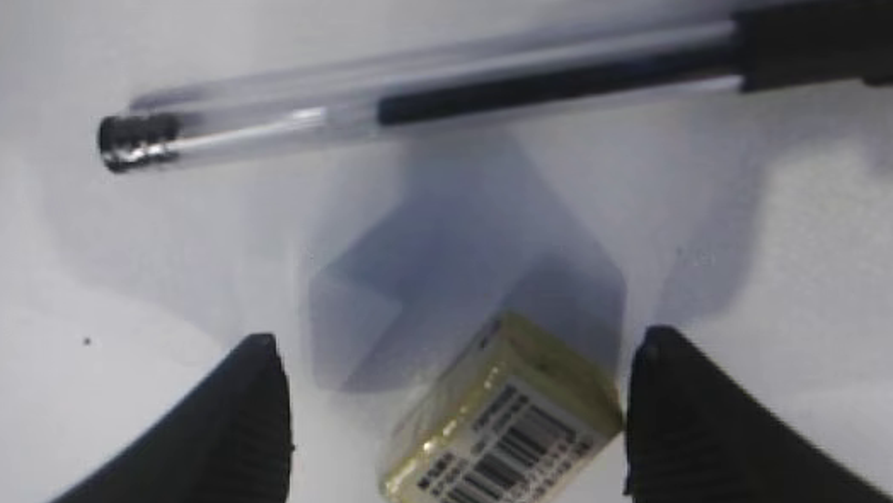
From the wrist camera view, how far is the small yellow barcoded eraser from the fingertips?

1.6 cm.

